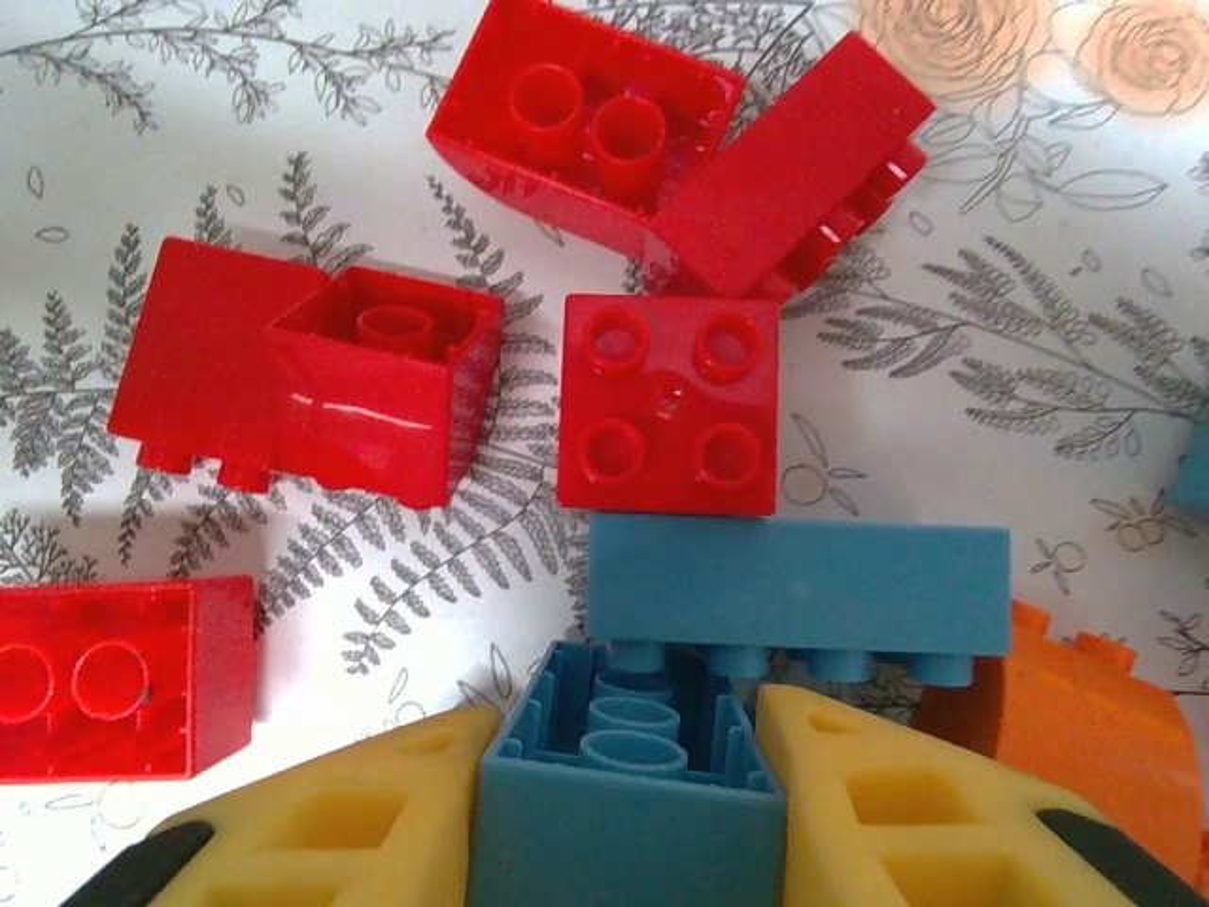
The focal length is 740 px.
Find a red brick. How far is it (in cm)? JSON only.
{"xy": [667, 403], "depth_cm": 10.5}
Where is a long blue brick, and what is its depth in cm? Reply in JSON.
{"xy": [794, 590], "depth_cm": 11.0}
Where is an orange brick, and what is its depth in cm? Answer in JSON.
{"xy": [1077, 737], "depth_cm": 10.9}
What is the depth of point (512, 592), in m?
0.142
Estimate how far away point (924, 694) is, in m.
0.136
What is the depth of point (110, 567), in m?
0.144
